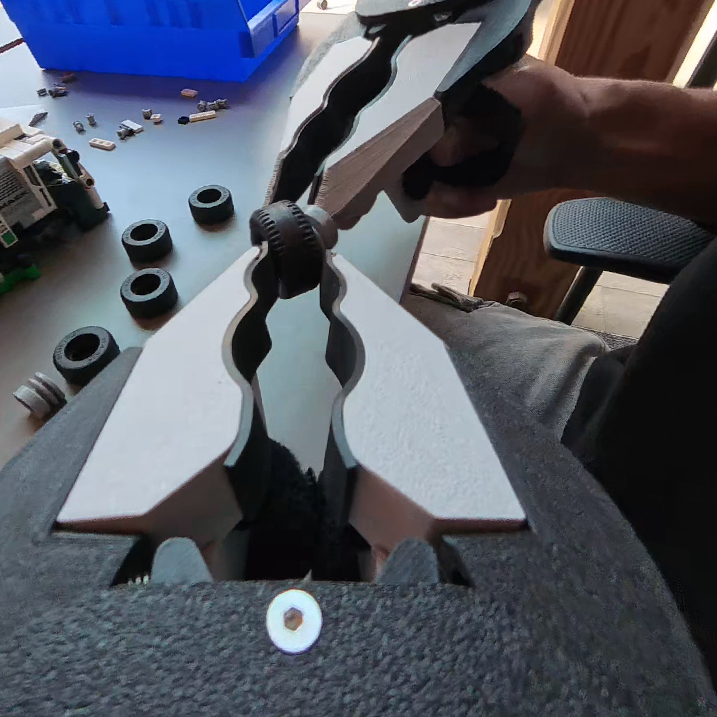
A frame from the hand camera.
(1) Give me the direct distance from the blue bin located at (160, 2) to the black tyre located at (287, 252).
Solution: I get 42.3 cm.
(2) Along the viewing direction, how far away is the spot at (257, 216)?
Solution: Looks like 13.2 cm.
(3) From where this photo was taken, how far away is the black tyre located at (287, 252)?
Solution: Looks like 12.8 cm.
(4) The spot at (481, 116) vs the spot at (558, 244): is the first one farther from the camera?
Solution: nope
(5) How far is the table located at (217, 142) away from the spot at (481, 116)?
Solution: That's roughly 26.8 cm.
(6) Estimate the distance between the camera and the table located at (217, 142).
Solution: I'd say 35.6 cm.
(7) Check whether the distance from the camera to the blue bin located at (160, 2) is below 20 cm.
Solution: nope
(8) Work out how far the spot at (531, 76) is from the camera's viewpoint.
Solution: Looks like 19.4 cm.
